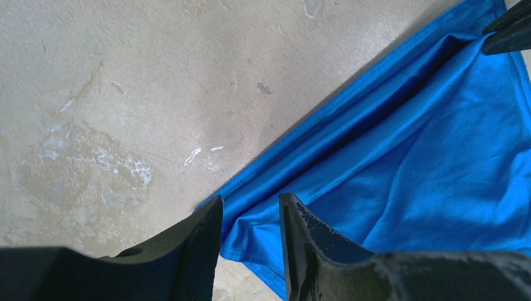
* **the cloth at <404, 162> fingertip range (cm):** 12
